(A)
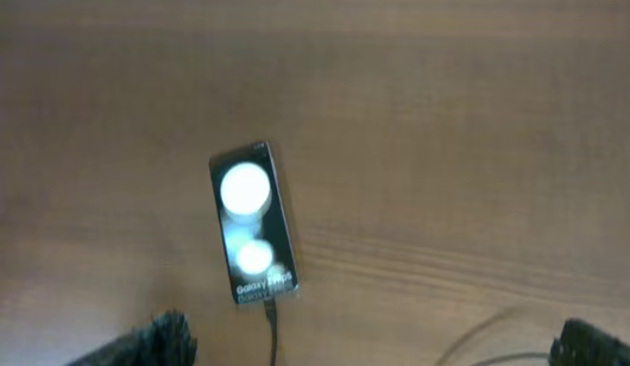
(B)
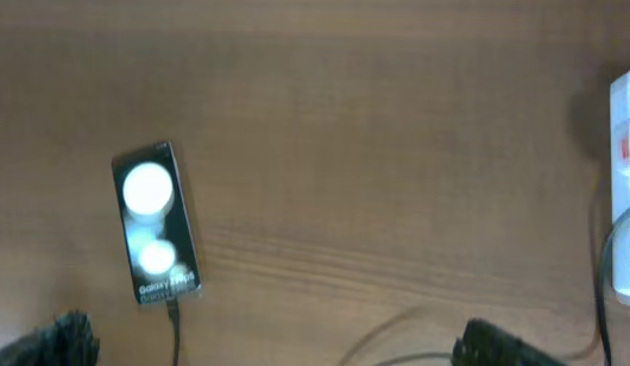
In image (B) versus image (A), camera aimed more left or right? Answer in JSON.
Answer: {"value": "right"}
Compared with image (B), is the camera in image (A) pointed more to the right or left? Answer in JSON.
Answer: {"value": "left"}
